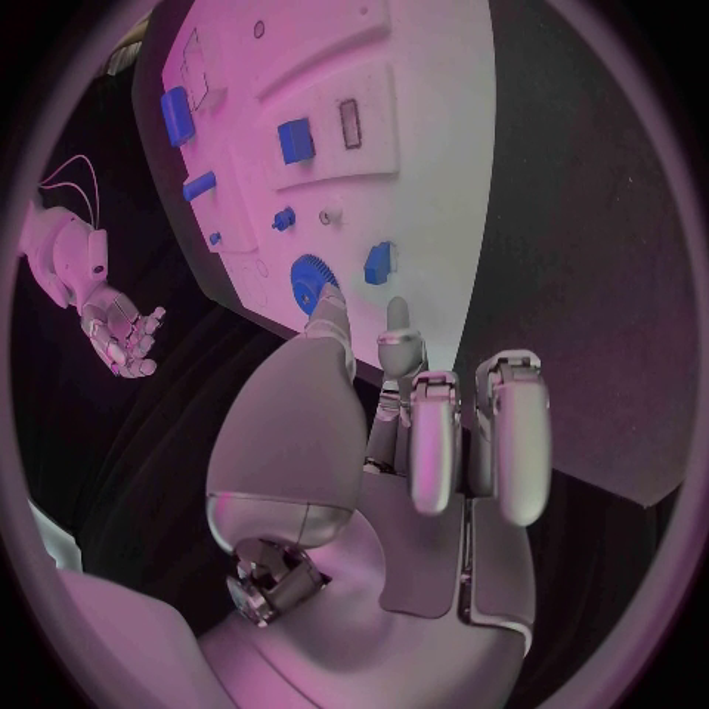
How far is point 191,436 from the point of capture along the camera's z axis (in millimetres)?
576

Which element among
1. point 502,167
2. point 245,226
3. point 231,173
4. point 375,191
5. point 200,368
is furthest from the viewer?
point 200,368

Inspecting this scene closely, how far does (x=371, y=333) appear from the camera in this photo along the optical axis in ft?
0.707

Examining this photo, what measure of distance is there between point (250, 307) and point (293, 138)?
283mm

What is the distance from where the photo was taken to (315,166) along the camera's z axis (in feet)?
0.395

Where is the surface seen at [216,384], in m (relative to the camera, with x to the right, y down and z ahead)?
(-0.574, 0.096, 0.698)

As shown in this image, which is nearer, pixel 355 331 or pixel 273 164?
pixel 273 164

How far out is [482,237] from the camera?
0.108 metres

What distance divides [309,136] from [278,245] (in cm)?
11.4

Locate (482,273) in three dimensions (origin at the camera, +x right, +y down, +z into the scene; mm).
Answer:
(88, -46, 123)

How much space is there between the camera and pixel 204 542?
0.378 meters

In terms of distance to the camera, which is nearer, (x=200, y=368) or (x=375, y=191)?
(x=375, y=191)

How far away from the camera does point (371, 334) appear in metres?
0.216

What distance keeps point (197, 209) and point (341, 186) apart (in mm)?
248

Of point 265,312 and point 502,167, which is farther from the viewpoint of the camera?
point 265,312

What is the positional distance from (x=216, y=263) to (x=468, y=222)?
1.324 ft

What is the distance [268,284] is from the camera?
0.259 meters

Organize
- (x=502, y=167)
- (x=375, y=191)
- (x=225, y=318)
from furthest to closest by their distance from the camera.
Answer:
1. (x=225, y=318)
2. (x=375, y=191)
3. (x=502, y=167)

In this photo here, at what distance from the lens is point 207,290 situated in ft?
1.392

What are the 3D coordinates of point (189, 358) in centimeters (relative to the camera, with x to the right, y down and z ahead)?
(-86.3, 1.2, 82.4)

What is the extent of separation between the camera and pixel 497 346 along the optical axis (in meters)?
0.150

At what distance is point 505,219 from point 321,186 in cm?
13.4

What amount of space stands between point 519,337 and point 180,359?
1282 millimetres
